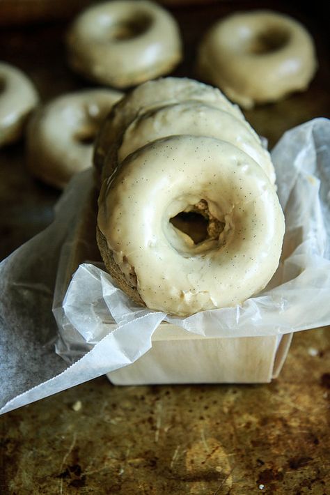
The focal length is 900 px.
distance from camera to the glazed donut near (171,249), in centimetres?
38.4 cm
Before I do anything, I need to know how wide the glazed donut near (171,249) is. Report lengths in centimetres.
7.8 cm
